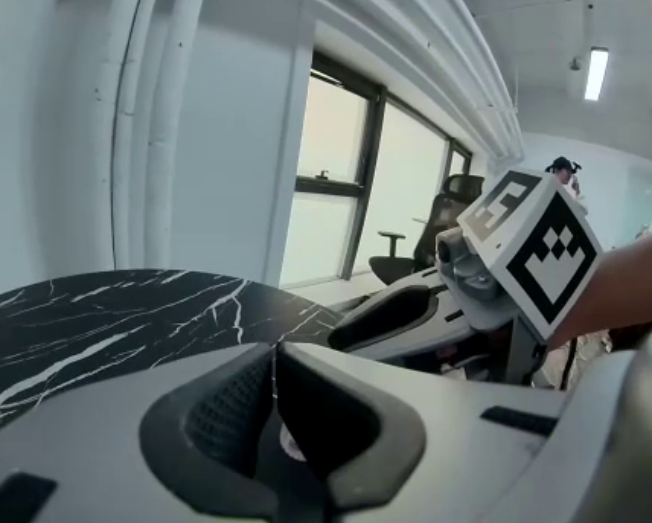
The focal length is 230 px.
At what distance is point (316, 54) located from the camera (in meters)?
1.176

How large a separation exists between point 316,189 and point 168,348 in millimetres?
1537

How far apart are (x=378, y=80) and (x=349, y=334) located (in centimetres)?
207.0

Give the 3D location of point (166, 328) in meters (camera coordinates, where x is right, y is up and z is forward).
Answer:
(-0.243, -0.114, 0.304)

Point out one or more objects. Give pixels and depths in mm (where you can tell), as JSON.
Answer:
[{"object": "office chair", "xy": [442, 209], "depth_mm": 1919}, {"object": "tall window", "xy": [349, 182]}]

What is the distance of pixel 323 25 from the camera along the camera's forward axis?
89.7 cm

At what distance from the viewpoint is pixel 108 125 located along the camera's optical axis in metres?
0.394

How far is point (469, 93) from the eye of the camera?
1924mm

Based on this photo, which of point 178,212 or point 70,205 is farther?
point 178,212

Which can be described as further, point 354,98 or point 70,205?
point 354,98

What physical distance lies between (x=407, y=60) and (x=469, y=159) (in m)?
3.007

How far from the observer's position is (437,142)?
2780 mm

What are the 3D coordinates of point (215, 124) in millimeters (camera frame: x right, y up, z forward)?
(-450, 583, 794)

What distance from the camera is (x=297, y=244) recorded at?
5.855 ft

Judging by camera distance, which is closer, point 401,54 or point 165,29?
point 165,29

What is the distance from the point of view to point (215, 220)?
97.9cm

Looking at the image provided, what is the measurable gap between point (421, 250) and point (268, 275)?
4.575ft

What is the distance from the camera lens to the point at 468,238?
156mm
